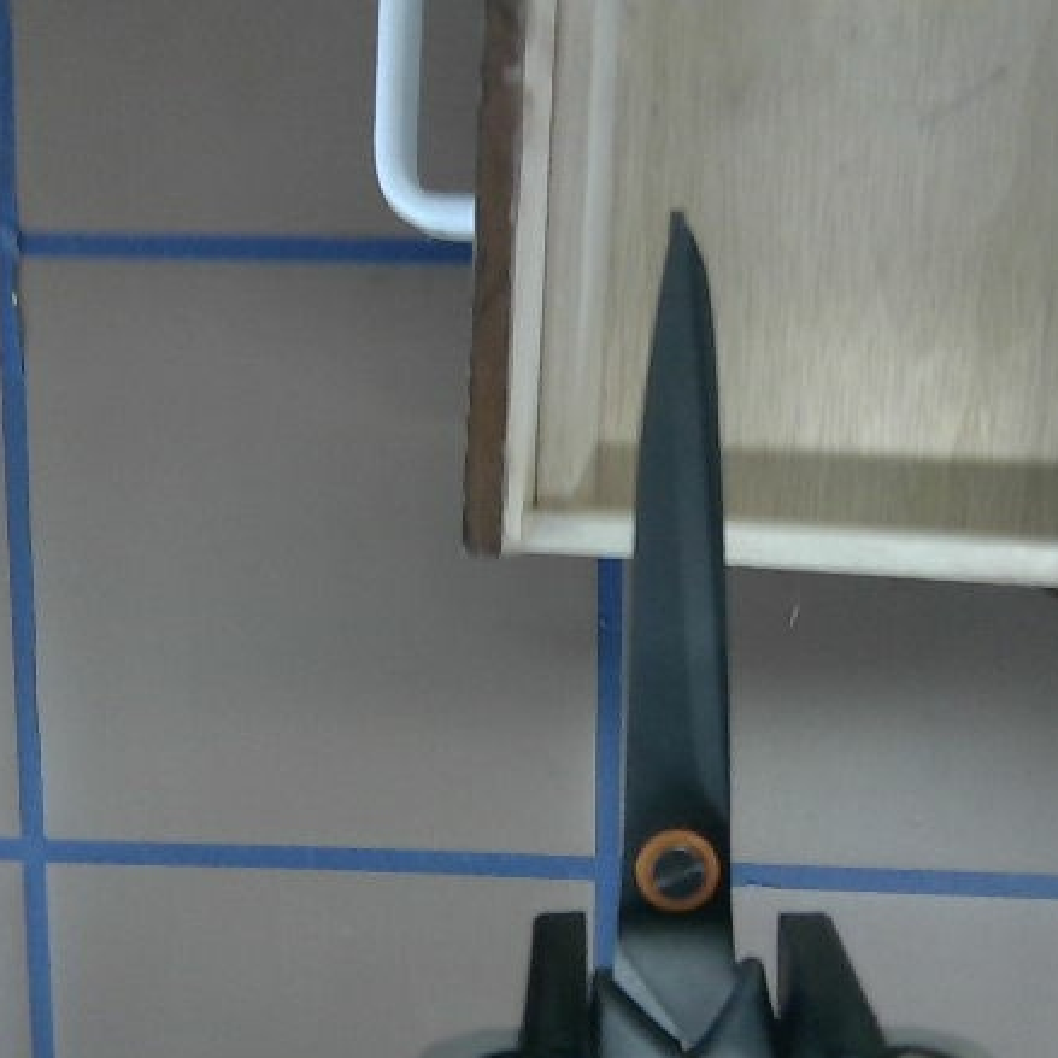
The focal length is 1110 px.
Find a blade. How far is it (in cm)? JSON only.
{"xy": [676, 953], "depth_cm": 14.5}
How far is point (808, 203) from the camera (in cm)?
30.4
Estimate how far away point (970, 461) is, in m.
0.307
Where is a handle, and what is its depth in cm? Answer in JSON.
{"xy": [447, 215], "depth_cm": 28.6}
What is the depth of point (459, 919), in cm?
45.9
